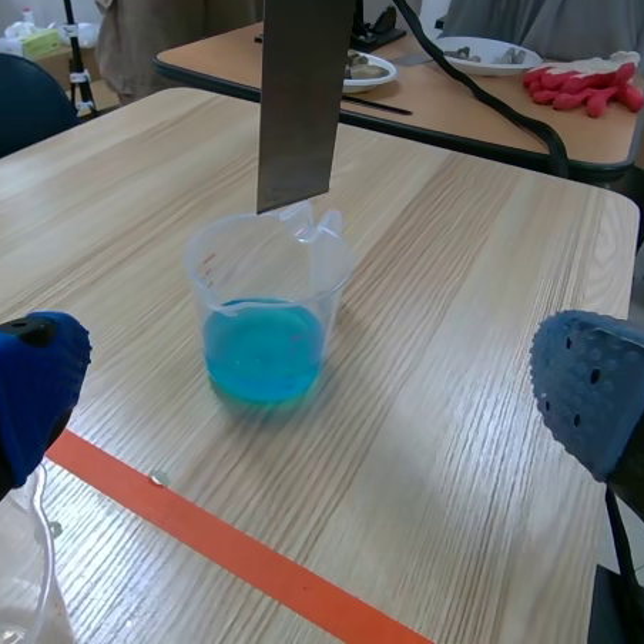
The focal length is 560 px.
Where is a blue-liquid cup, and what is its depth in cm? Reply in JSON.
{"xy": [269, 272], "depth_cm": 37.1}
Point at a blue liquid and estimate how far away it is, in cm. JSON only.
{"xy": [264, 351], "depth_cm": 31.5}
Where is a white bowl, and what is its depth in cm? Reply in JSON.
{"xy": [492, 49], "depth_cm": 95.2}
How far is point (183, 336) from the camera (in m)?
0.39
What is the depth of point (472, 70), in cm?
86.1
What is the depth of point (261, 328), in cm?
30.3
